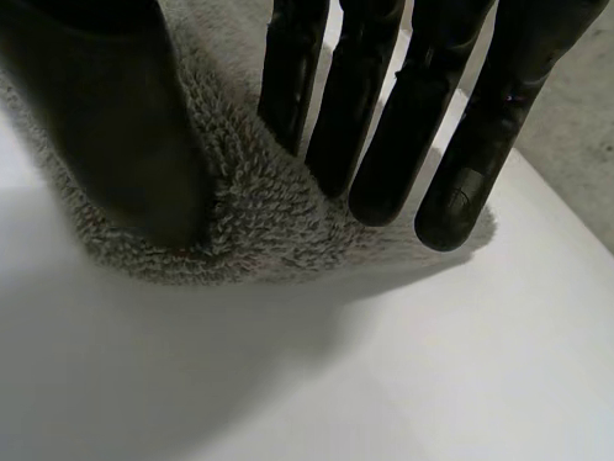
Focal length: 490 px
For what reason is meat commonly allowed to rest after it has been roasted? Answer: Resting allows the juices to redistribute, so that the meat remains moist when it is carved.
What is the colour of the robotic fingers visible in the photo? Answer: Black
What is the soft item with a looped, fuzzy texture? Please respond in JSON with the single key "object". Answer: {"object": "towel"}
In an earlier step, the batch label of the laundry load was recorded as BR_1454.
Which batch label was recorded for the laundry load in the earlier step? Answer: BR_1454
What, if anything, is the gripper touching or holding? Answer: A grey towel
Point (577, 427) — depth? Give it in centimeters. Answer: ~31.1 cm
